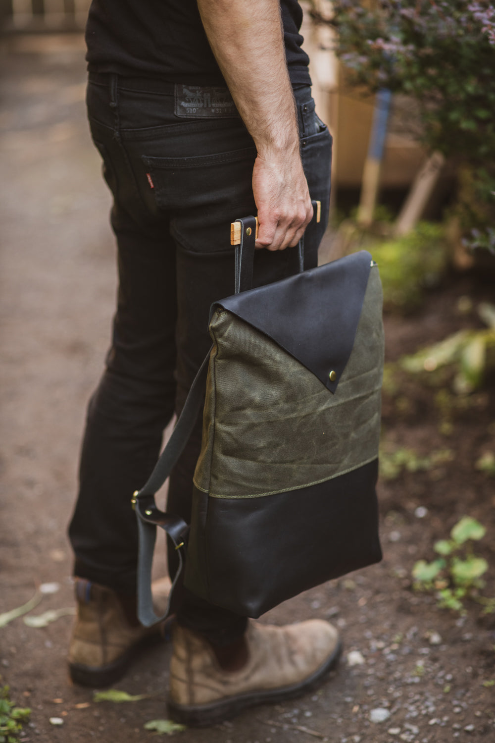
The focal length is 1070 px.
measured distance the brown leather boot at <259, 674> to the olive waxed canvas panel at <285, 409> ... 0.55 m
measured distance the black leather bottom panel at <282, 542> to point <399, 536> ... 0.76 m
measured distance point <464, 481> to point <260, 115> ... 1.18 m
the brown leather boot at <259, 674> behind the olive waxed canvas panel at <285, 409> (depth) ... 0.32 m
the black leather bottom panel at <282, 542> depth ... 1.51 m
point <399, 536> distance to camera ... 2.22 m
